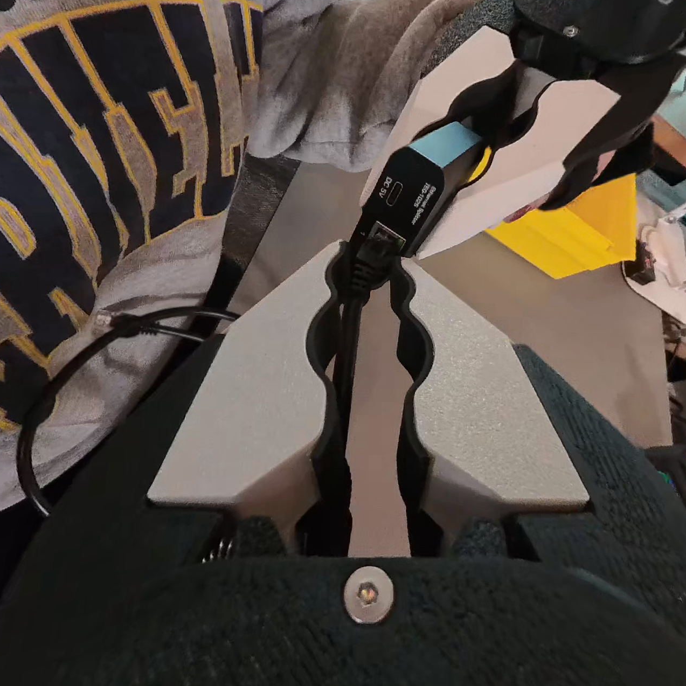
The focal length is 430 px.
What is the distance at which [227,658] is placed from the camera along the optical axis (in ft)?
0.166

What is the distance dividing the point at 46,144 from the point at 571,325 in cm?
55.2

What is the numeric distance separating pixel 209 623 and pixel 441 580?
0.026m

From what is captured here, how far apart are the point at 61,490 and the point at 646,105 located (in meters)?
0.433

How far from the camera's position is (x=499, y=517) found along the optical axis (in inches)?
2.56

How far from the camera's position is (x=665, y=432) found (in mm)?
557

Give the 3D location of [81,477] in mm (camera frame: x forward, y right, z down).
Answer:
(74, -40, 20)

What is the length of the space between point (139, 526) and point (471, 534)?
0.046 metres

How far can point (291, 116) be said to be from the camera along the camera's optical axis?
0.328 m

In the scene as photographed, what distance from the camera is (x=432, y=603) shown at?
53 millimetres

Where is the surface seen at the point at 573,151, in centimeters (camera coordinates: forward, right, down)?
(15.2, 8.8, -7.4)

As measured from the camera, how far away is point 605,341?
1.834 ft

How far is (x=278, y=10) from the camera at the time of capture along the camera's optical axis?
0.268 metres

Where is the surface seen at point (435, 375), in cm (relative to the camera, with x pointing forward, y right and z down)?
(8.7, 1.9, 0.6)

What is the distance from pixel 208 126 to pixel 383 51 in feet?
0.412

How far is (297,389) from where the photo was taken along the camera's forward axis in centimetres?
8.6

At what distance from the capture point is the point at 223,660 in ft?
0.165
